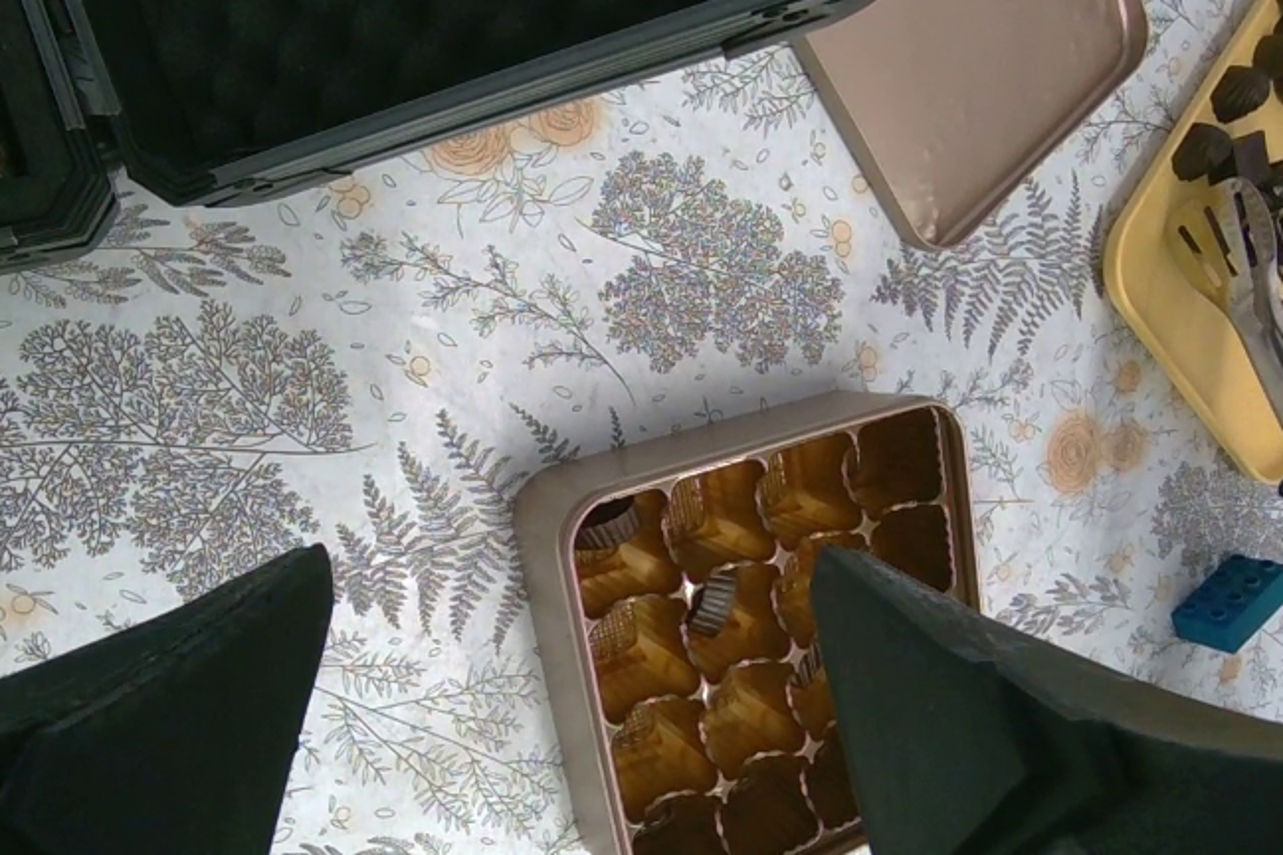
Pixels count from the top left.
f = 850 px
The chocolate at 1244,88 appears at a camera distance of 18.1 inches.
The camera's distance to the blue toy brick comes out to 19.4 inches.
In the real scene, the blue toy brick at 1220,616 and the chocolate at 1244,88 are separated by 11.7 inches, point to point.
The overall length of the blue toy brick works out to 2.7 inches.
